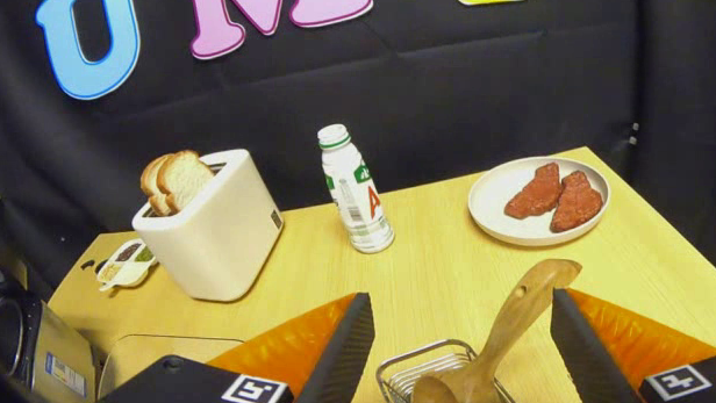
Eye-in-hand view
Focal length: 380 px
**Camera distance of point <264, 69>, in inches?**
25.2

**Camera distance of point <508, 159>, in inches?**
29.1

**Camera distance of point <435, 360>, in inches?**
13.4

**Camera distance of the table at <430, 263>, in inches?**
18.7

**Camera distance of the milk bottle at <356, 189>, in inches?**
18.6

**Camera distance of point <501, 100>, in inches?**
26.3

